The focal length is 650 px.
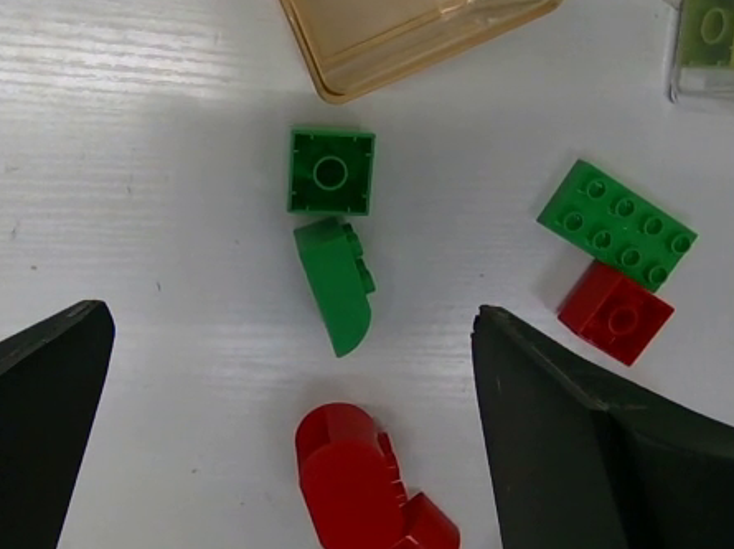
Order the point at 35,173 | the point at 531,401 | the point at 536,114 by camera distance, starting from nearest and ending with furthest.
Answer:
the point at 531,401 < the point at 35,173 < the point at 536,114

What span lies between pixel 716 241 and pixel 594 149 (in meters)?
0.076

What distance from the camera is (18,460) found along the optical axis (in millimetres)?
103

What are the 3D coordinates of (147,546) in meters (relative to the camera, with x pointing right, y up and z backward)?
(-0.106, -0.132, -0.309)

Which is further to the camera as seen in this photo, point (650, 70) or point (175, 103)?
point (650, 70)

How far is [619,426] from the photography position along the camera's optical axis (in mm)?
81

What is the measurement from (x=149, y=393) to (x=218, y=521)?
0.250 feet

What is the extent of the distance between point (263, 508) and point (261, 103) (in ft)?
0.626

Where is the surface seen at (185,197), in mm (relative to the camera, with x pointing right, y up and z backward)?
(-74, 32, -258)

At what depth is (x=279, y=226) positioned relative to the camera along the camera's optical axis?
0.268 m

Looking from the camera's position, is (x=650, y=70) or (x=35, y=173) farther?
(x=650, y=70)

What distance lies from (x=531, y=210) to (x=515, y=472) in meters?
0.185

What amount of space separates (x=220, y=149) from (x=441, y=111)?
90 millimetres

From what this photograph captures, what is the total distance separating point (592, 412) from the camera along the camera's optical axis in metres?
0.087

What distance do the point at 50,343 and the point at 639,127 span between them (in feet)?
0.823

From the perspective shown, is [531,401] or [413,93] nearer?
[531,401]

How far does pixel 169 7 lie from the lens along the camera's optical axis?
23.3 cm

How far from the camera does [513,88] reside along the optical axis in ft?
0.872

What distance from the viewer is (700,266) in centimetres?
30.7

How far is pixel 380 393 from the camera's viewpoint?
0.991 feet

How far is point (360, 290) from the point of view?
250 millimetres

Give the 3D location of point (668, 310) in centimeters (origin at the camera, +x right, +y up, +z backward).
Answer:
(12.7, -1.5, -28.6)

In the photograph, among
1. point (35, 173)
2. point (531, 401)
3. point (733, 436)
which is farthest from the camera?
point (35, 173)
